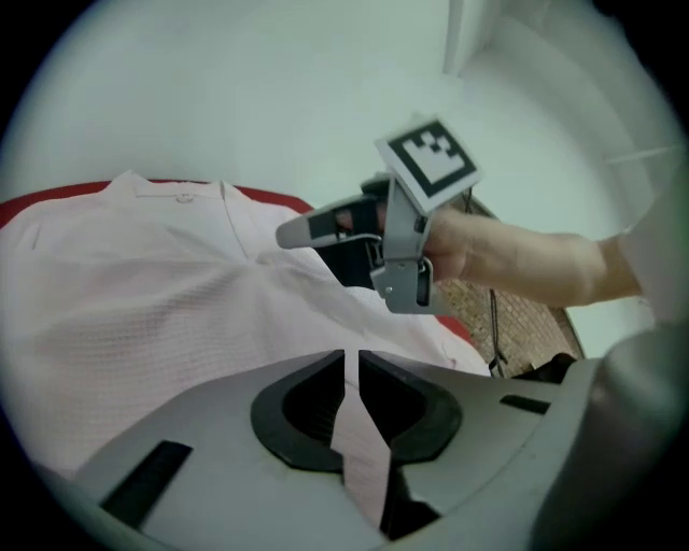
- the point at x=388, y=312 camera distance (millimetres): 255
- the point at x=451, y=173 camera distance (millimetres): 87
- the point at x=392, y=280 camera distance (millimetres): 127
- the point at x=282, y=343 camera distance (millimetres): 113
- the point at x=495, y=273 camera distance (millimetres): 114
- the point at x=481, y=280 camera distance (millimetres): 123
